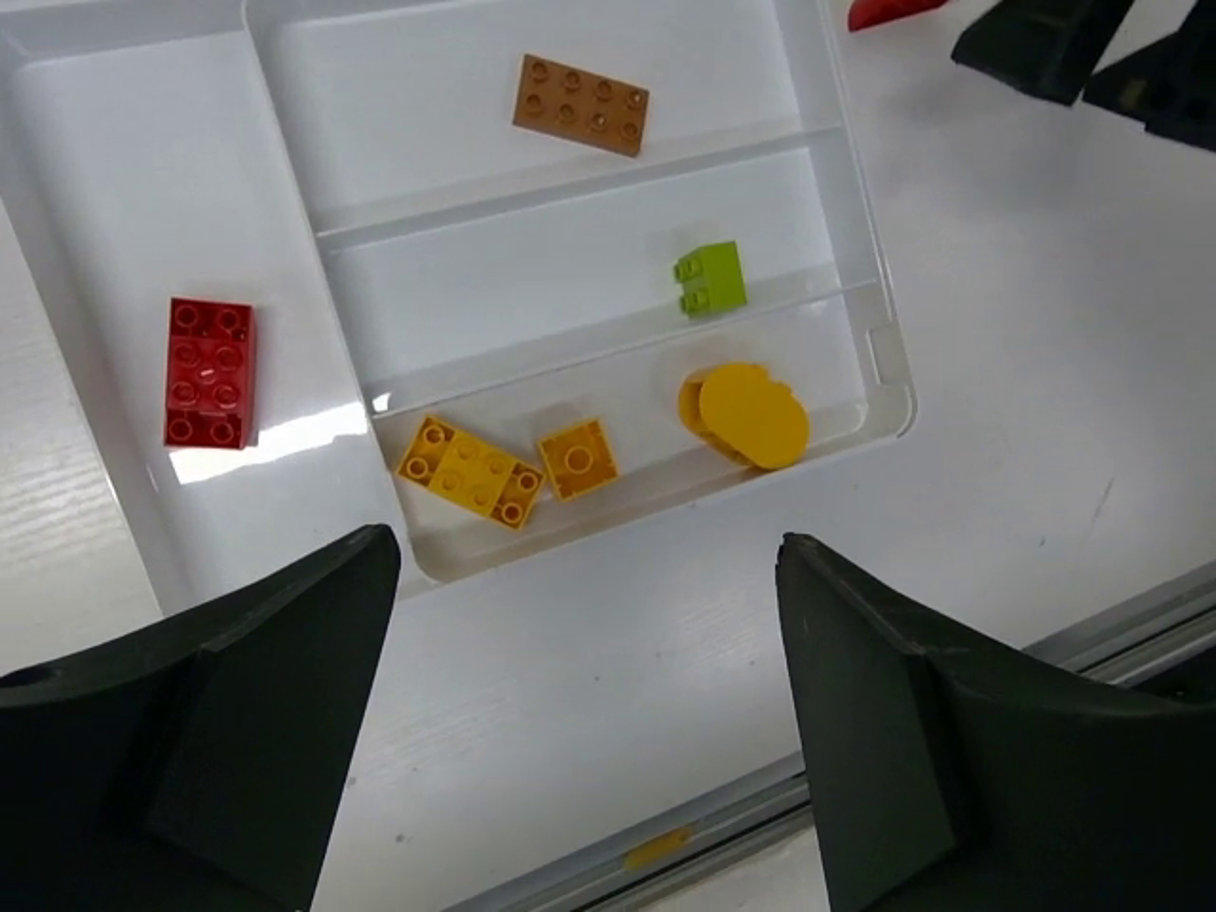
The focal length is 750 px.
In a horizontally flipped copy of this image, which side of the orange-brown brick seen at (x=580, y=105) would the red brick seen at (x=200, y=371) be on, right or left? Right.
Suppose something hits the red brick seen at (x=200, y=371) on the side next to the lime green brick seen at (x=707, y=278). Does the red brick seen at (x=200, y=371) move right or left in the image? Left.
